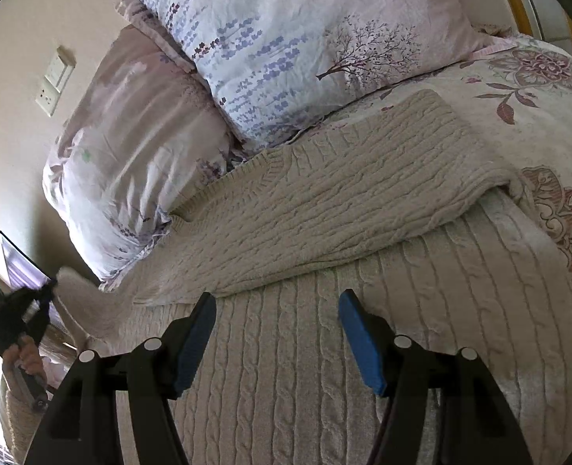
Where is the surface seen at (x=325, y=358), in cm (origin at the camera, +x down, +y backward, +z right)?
(6.9, -11.9, 2.2)

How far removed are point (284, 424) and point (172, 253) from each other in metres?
0.277

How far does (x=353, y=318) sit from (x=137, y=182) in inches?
14.43

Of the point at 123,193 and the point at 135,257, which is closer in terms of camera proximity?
the point at 123,193

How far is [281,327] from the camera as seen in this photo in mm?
148

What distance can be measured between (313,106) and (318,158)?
3.86 inches

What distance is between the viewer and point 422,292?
0.361 ft

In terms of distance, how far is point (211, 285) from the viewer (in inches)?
8.37

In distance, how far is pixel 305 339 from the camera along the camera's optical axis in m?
0.133

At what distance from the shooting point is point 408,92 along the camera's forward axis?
0.231 meters

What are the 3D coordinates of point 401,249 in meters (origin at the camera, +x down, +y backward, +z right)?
(0.010, -0.132, 0.069)

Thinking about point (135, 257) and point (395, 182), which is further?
point (135, 257)

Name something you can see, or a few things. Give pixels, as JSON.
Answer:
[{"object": "flowered bedspread", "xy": [534, 107]}, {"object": "cream cable-knit sweater", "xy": [318, 332]}]

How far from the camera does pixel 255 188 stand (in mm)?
278

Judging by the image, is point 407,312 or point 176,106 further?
point 176,106

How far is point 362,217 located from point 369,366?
0.336 feet

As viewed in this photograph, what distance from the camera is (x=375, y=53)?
8.62 inches

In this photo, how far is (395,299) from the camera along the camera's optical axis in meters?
0.117
